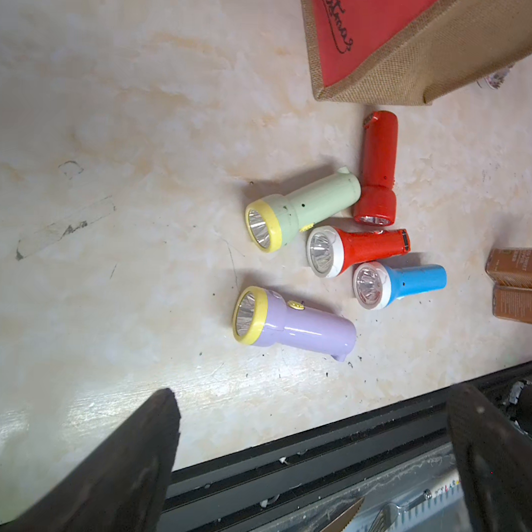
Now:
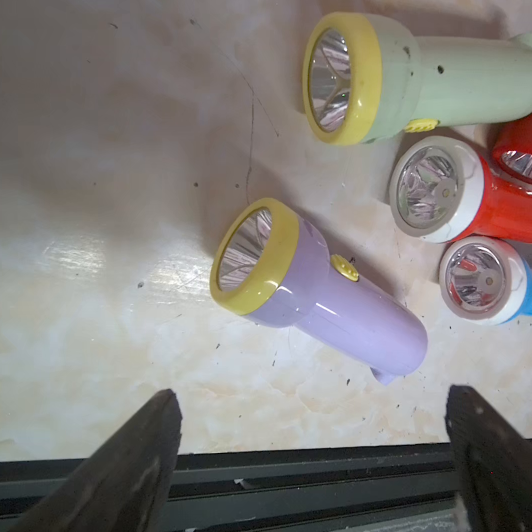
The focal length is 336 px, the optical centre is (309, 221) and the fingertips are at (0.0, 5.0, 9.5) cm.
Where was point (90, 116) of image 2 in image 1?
[163, 282]
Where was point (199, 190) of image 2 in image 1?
[216, 296]
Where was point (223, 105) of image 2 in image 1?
[216, 254]
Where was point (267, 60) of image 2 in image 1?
[230, 226]
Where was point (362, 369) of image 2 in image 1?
[331, 362]
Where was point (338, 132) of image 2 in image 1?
[269, 247]
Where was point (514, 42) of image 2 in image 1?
[336, 173]
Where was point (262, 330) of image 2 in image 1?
[267, 359]
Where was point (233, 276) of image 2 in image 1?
[243, 329]
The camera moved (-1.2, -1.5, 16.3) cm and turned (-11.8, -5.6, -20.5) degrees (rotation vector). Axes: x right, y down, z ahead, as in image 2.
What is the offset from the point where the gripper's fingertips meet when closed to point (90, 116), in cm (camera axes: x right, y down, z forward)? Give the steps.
In image 1: (163, 282)
Lens distortion: small
Corrected for the turn = (163, 282) rotated by (11.8, 5.6, 20.5) degrees = (201, 166)
Disparity in x = 201 - 90 = 111 px
Pixels from centre = 201 - 309 = -108 px
Depth = (focal length · move right - pixels from centre · move ahead) / disparity = (336 · (-1.2) - (-108) · 16.3) / 111 = (-403.2 - (-1760.4)) / 111 = 1357.2 / 111 = 12.2 cm
Right of the camera ≈ -8.0 cm
Down from the camera ≈ -3.6 cm
Offset = (right, down, depth) - fingertips = (-8.0, -3.6, 12.2) - (0.0, 5.0, 9.5) = (-8.0, -8.6, 2.7) cm
Would closing now pinch that exact spot? no
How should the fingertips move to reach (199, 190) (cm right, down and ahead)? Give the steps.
In image 1: (216, 296)
Lens distortion: small
Corrected for the turn = (216, 296) rotated by (11.8, 5.6, 20.5) degrees = (244, 196)
Disparity in x = 244 - 199 = 45 px
Pixels from centre = 244 - 309 = -65 px
Depth = (focal length · move right - pixels from centre · move ahead) / disparity = (336 · (-1.2) - (-65) · 16.3) / 45 = (-403.2 - (-1059.5)) / 45 = 656.3 / 45 = 14.6 cm
Right of the camera = (x - centre x) · depth / focal length = (199 - 309) · 14.6 / 336 = -4.8 cm
Down from the camera = (y - centre y) · depth / focal length = (190 - 221) · 14.6 / 336 = -1.3 cm
Offset = (right, down, depth) - fingertips = (-4.8, -1.3, 14.6) - (0.0, 5.0, 9.5) = (-4.8, -6.3, 5.1) cm
Would closing now pinch that exact spot? no
